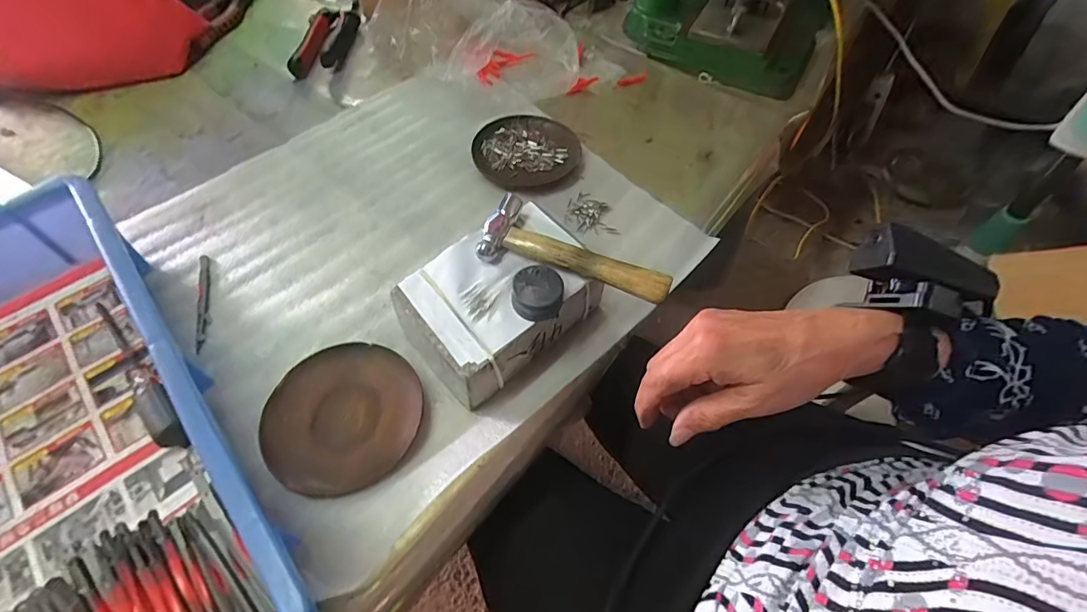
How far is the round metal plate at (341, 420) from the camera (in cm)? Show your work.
Edge pixels: (259, 420), (422, 420)
Physical span parallel to the image plane ≈ 12.3 cm
Span in pixels = 422 - 259 = 163 px
Focal length ≈ 490 px
Depth = focal length · physical span / span in pixels = 490 · 12.3 / 163 = 37.0 cm
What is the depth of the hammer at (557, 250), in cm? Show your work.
Edge pixels: (491, 215), (660, 303)
Physical span parallel to the image plane ≈ 14.8 cm
Span in pixels = √((660 - 491)² + (303 - 215)²) = 191 px
Depth = focal length · physical span / span in pixels = 490 · 14.8 / 191 = 38.0 cm
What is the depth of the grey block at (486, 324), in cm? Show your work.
Edge pixels: (424, 361), (577, 239)
Physical span parallel to the image plane ≈ 16.0 cm
Span in pixels = √((577 - 424)² + (361 - 239)²) = 196 px
Depth = focal length · physical span / span in pixels = 490 · 16.0 / 196 = 40.0 cm
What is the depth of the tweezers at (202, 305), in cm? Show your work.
Edge pixels: (205, 254), (200, 352)
Physical span parallel to the image plane ≈ 8.6 cm
Span in pixels = √((205 - 200)² + (352 - 254)²) = 98 px
Depth = focal length · physical span / span in pixels = 490 · 8.6 / 98 = 43.0 cm
